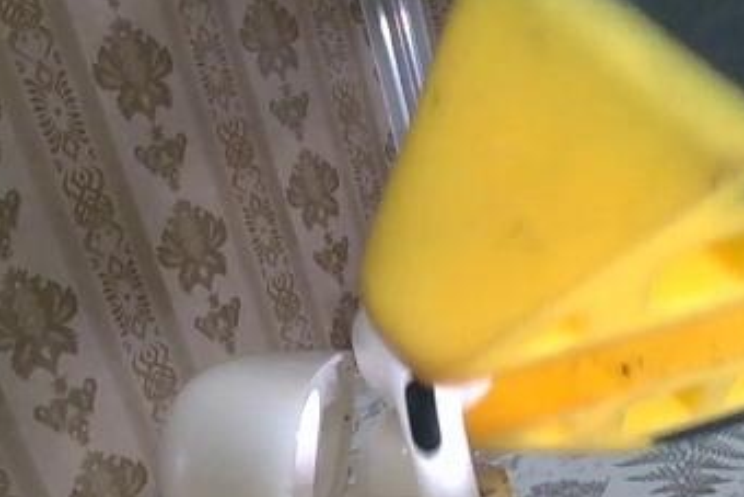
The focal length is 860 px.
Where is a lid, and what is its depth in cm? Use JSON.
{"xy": [259, 430], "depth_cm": 7.5}
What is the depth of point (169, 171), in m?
0.64
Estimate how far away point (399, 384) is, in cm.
8.0
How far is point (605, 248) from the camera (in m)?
0.06
